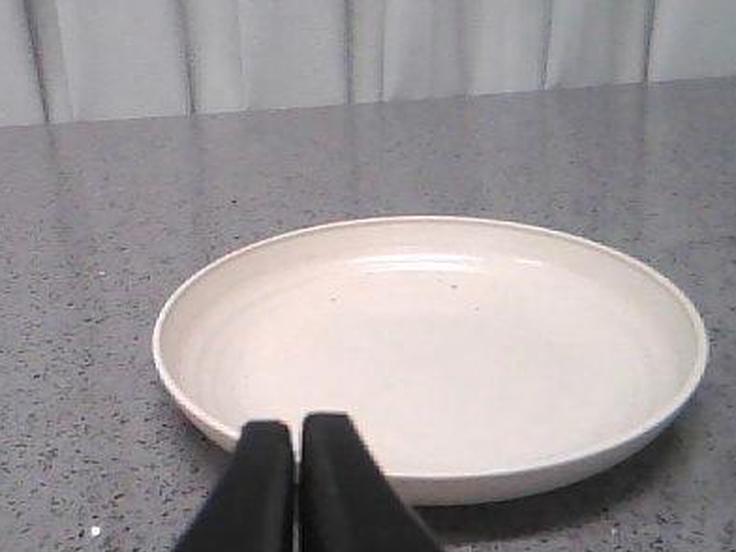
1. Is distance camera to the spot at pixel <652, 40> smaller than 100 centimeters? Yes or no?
Yes
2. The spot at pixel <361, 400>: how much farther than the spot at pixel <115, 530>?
5.0 centimeters
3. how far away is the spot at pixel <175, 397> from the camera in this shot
29.9 centimeters
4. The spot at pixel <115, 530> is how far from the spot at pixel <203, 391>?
6.4 centimeters
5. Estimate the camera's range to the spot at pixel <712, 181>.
54.9 centimeters
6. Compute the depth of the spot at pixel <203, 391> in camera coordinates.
33.2 centimeters
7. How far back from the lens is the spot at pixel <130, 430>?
33.2 centimeters
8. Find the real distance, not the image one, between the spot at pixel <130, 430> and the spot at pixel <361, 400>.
8.4 centimeters
